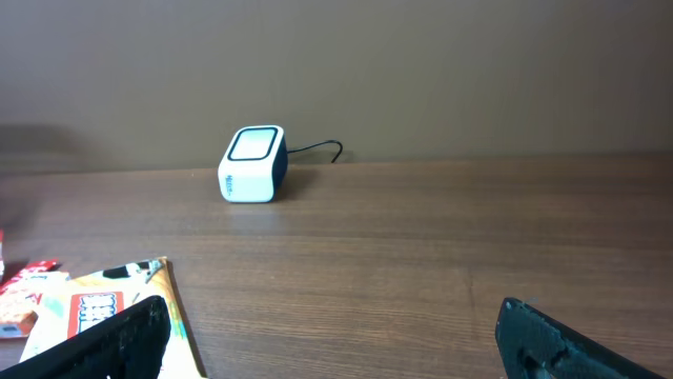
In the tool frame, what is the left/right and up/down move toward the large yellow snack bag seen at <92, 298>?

22.8 centimetres left and 15.5 centimetres down

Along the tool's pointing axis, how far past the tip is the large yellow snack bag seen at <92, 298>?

About 17.3 centimetres

